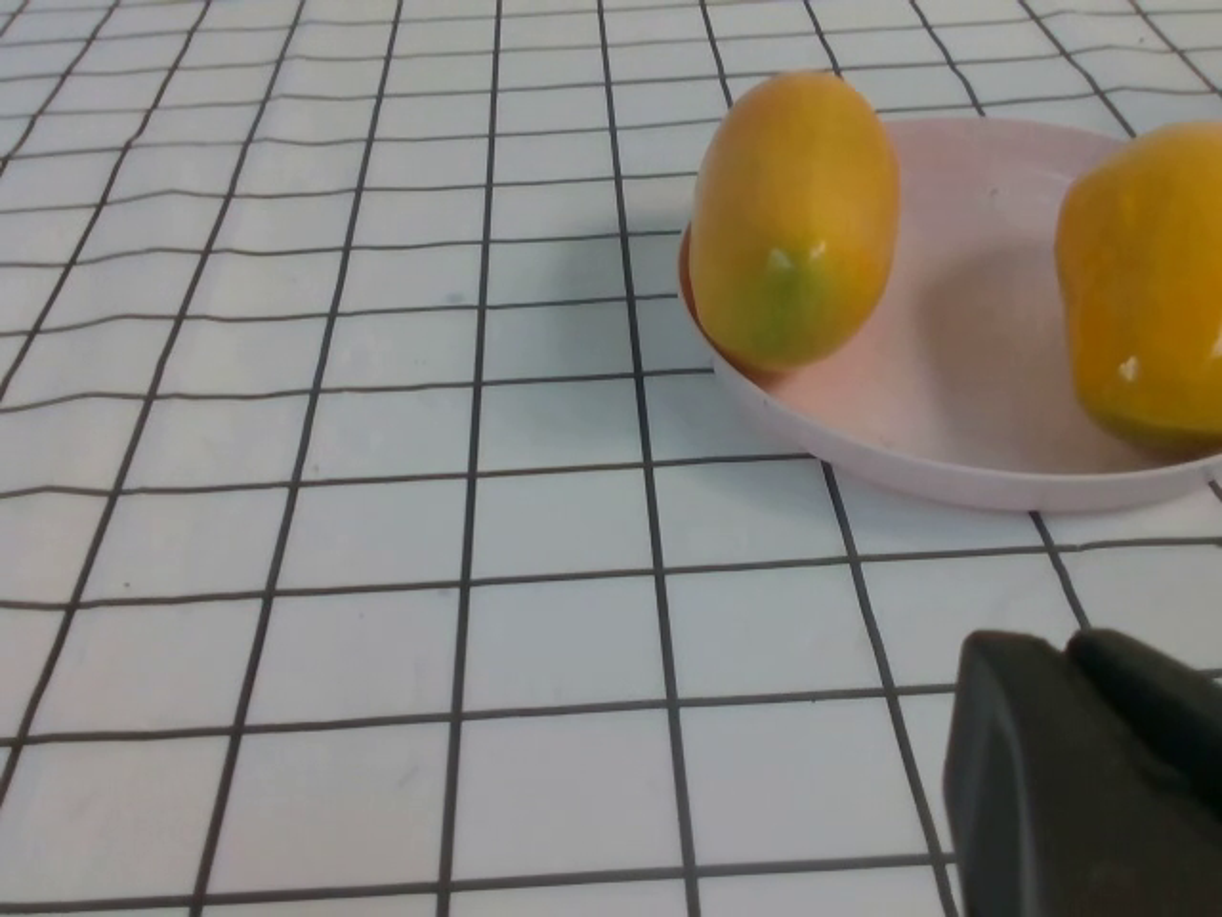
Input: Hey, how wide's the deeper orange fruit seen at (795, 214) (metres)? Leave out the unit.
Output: 0.055
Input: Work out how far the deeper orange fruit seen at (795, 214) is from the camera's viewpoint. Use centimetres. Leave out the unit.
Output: 28.8
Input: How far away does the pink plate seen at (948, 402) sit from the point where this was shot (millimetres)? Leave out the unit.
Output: 321
